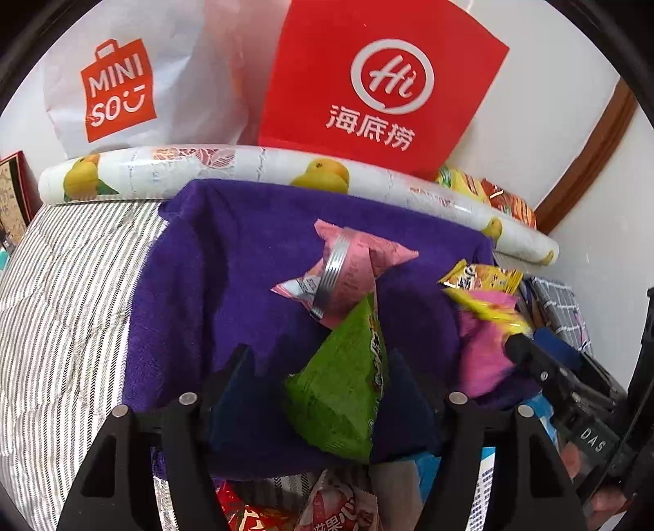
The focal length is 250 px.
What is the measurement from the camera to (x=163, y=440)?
50 millimetres

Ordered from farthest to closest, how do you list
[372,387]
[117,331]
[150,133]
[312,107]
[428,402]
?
1. [312,107]
2. [150,133]
3. [117,331]
4. [372,387]
5. [428,402]

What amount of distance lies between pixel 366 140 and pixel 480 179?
0.326m

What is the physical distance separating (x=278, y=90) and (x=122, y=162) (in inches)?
6.30

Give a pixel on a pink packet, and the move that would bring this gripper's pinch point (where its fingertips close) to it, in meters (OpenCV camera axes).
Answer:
(356,266), offset (0.019, -0.045, 0.012)

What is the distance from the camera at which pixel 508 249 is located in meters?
0.323

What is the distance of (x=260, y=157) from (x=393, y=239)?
5.92 inches

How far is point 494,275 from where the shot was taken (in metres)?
0.207

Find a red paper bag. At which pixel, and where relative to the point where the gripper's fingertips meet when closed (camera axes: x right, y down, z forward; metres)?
(376, 82), offset (0.051, -0.226, 0.047)

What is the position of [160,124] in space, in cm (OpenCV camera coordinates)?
(-14.5, -14.3, 15.7)

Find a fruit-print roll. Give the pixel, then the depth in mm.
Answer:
[204,163], 176 mm

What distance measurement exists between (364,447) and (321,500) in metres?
0.040

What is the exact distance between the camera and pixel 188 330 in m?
0.125

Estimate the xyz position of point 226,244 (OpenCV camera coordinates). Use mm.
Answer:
(-74, -30, 183)

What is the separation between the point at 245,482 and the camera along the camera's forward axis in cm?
10.4

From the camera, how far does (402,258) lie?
163 mm

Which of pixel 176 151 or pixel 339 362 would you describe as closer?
pixel 339 362

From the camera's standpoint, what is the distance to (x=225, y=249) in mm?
180

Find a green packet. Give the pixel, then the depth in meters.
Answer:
(339, 392), 0.103 meters

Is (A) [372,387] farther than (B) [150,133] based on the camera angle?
No

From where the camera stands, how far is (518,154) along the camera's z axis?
0.342m

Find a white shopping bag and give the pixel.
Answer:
(119, 90)
